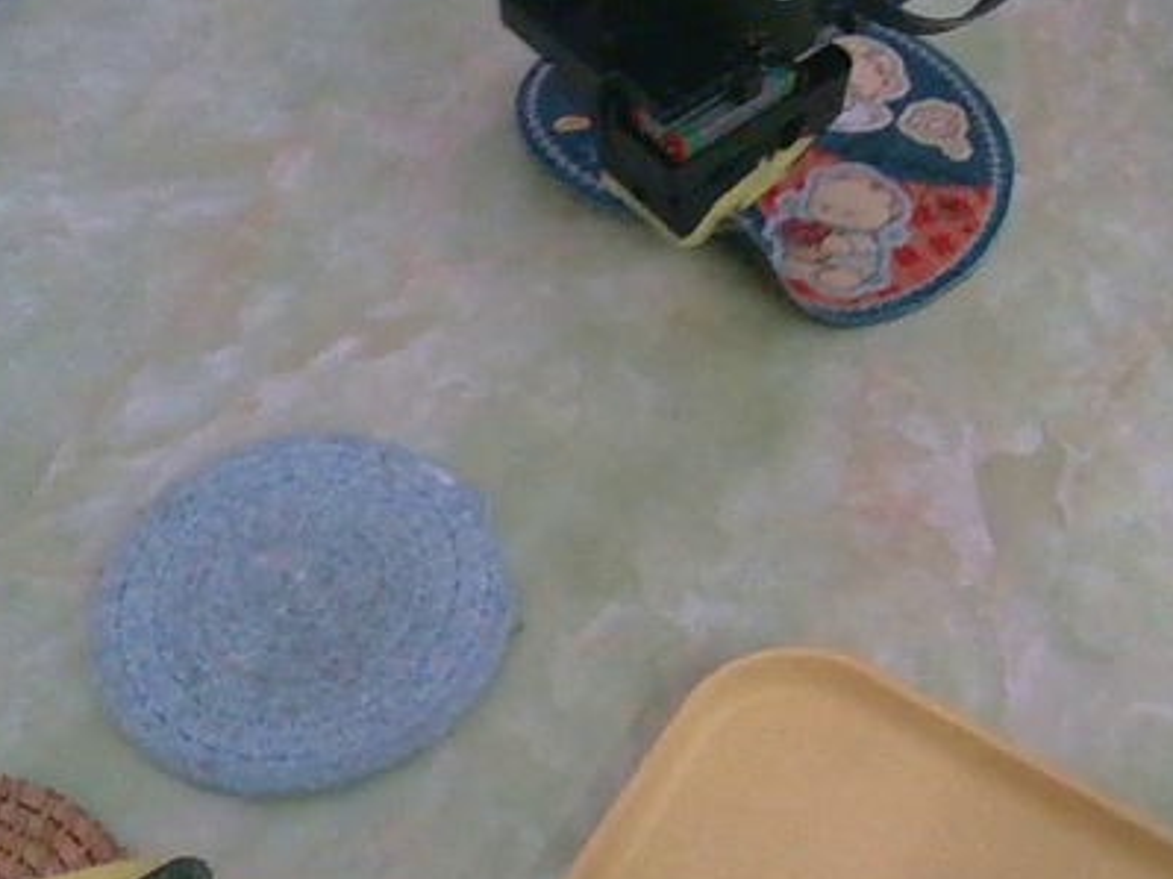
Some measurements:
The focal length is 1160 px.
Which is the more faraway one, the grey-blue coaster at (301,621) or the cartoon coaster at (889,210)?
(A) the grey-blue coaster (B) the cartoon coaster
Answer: (B)
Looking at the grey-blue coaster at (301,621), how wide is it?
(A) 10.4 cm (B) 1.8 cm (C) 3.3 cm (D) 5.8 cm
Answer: (A)
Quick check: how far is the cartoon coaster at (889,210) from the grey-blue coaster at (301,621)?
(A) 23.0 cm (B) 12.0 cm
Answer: (A)
